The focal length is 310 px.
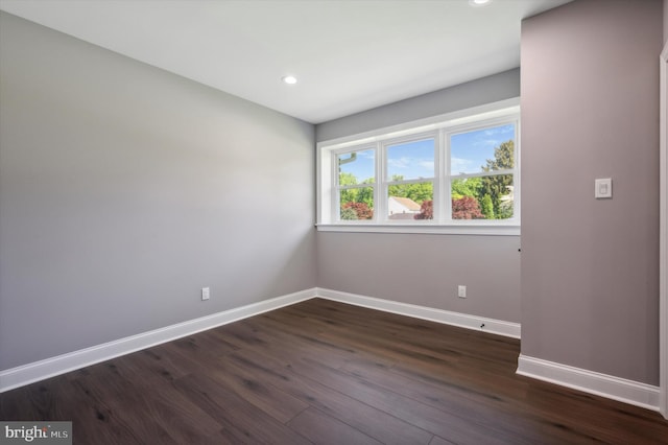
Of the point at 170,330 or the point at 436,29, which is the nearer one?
the point at 436,29

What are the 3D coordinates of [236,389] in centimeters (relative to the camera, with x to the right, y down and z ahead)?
(-65, 112, 205)

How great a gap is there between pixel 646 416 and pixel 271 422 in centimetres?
210

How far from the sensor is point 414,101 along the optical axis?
3.51 metres

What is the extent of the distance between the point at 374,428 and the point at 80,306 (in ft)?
7.68

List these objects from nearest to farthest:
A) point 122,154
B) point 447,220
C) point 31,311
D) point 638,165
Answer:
1. point 638,165
2. point 31,311
3. point 122,154
4. point 447,220

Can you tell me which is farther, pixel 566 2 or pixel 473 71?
pixel 473 71

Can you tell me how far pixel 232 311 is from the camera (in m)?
3.40

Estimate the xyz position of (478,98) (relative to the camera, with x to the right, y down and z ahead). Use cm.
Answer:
(145, -124, 307)

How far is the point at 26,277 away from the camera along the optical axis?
2.13 meters

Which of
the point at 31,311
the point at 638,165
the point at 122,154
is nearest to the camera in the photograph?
the point at 638,165

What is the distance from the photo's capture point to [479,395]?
76.4 inches

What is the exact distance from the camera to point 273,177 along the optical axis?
12.8 feet

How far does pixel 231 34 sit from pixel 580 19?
241 centimetres

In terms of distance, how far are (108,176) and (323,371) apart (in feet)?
7.63

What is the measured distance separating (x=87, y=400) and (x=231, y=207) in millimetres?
2014

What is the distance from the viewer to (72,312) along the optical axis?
2.33 metres

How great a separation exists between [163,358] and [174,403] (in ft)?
2.42

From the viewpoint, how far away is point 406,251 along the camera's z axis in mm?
3590

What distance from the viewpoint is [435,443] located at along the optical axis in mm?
1533

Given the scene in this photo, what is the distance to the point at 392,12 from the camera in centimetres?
209

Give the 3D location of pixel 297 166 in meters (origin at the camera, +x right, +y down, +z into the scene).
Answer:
(-0.50, -0.77, 4.23)
